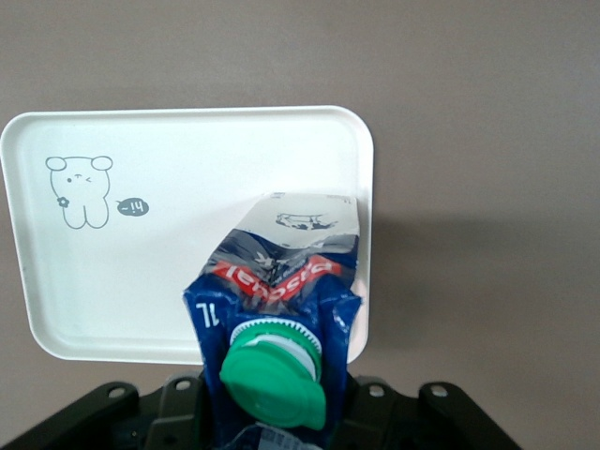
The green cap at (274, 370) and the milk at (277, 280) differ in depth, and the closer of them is the green cap.
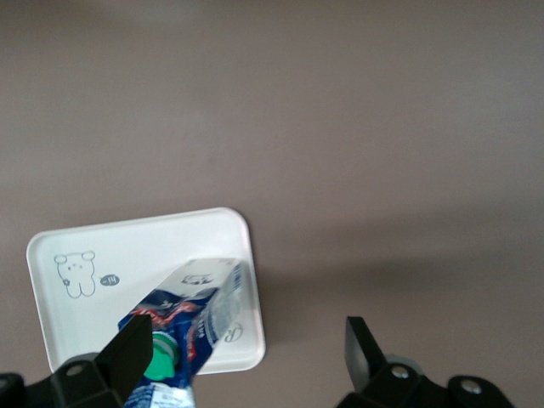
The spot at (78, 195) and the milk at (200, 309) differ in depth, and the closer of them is the milk at (200, 309).
